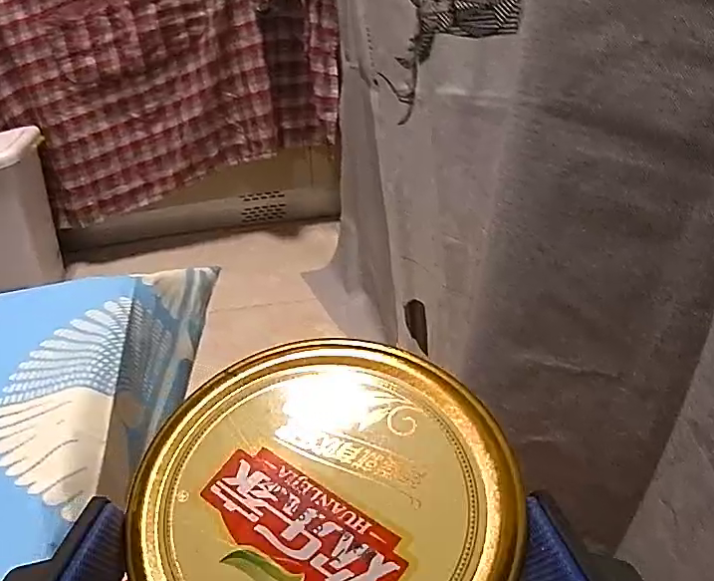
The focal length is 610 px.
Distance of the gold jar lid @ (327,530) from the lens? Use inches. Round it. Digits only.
4
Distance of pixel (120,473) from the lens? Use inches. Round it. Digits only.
15
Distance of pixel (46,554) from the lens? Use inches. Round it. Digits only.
10
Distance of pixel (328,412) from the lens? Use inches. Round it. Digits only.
5
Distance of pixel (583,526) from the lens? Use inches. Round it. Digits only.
12
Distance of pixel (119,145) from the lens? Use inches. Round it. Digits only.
45
